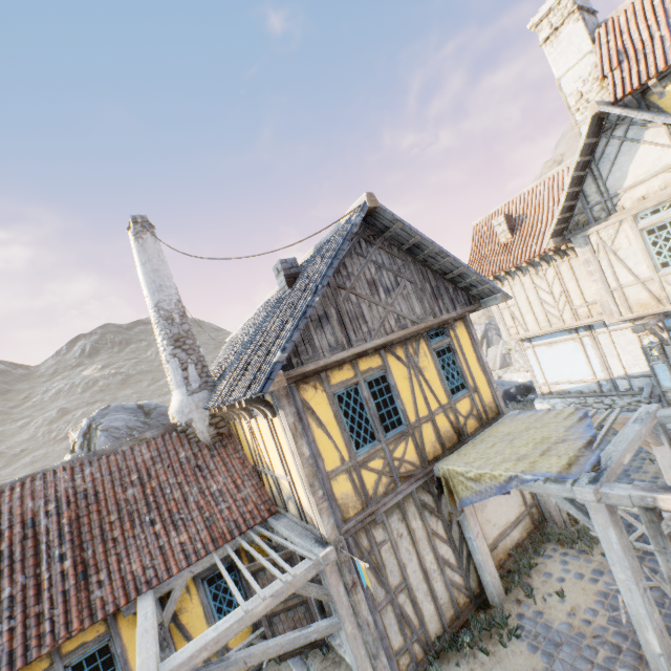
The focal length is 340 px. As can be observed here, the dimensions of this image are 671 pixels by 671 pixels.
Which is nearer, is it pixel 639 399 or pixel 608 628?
pixel 608 628

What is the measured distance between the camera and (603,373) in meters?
12.9

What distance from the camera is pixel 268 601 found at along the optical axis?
5203 mm

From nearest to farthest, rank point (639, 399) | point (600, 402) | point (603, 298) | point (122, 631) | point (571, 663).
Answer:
point (571, 663), point (122, 631), point (603, 298), point (639, 399), point (600, 402)

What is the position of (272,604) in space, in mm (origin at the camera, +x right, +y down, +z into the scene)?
(-987, 4183, 5219)

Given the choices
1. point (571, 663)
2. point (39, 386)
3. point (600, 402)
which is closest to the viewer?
point (571, 663)

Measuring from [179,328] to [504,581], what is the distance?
10.5 metres

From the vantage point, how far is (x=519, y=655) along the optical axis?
5855 millimetres

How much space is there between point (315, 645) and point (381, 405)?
5676 mm

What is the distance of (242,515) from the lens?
7.94 meters

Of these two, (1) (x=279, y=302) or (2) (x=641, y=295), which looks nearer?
(1) (x=279, y=302)

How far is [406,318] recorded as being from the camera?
7648mm

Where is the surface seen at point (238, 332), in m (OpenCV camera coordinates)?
(-4.35, -0.12, 15.06)

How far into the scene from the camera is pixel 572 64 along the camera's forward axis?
11297 millimetres

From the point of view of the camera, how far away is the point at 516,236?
47.0ft

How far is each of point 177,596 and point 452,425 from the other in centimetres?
690

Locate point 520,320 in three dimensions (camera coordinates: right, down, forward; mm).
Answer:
(7985, -656, 14477)

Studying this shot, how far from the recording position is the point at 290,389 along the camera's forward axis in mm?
6141

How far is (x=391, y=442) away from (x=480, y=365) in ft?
11.9

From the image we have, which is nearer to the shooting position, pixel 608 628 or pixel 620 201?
pixel 608 628

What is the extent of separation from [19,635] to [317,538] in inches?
213

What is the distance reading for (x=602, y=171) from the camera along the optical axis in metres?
9.97

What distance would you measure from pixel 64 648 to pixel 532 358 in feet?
56.3
